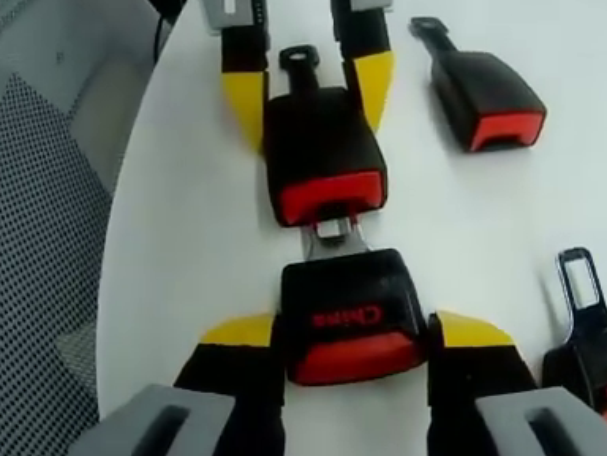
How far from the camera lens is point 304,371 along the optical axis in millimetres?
111

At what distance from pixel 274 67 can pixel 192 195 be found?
11.6 centimetres

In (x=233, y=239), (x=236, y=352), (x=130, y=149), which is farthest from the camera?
(x=130, y=149)

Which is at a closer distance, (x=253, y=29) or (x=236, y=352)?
(x=236, y=352)

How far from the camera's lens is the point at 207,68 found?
24.0 centimetres

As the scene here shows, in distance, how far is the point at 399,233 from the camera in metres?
0.155

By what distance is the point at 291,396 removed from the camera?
12.4cm

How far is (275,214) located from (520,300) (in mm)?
121

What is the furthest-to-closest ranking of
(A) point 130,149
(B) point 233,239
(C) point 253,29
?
(A) point 130,149, (B) point 233,239, (C) point 253,29

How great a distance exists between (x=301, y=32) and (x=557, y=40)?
0.255 metres

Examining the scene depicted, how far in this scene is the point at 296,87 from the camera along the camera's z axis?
19.0 centimetres

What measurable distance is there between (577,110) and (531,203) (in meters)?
0.117

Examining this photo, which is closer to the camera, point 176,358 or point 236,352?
point 236,352

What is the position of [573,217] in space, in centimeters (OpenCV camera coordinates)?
(14.9, 0.0, 14.3)

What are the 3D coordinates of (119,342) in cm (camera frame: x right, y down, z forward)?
(-9.1, 5.9, 14.1)

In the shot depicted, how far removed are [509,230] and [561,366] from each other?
0.251 feet

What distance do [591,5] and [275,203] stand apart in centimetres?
50.9

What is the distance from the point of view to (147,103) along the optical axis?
0.229 meters

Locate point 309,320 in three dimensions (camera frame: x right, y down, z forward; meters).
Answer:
(0.001, 0.033, 0.116)

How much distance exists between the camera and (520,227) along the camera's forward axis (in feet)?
0.482

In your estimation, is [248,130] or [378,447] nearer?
[378,447]

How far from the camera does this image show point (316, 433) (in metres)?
0.116

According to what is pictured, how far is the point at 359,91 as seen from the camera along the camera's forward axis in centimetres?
15.8
